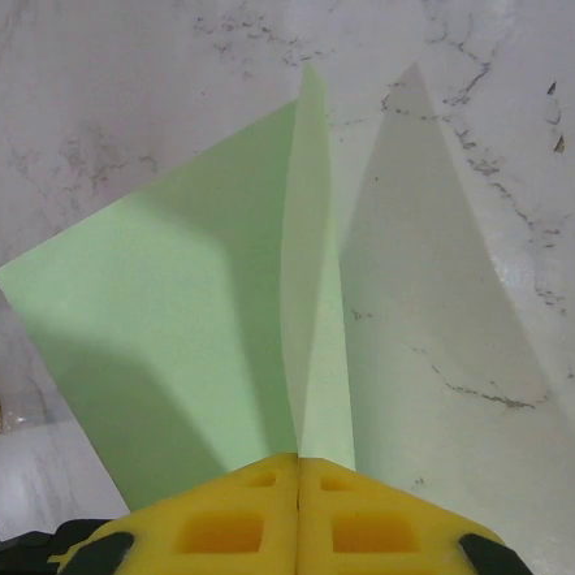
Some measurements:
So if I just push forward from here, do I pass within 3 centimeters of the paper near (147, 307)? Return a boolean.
false
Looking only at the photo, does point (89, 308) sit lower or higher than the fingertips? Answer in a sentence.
In the photo, point (89, 308) appears higher than the fingertips.
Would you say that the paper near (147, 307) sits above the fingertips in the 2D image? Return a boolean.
True.
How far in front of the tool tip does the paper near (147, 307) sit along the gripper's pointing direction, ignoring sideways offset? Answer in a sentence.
The approach-axis offset between the TCP and the paper near (147, 307) is 2.1 inches.
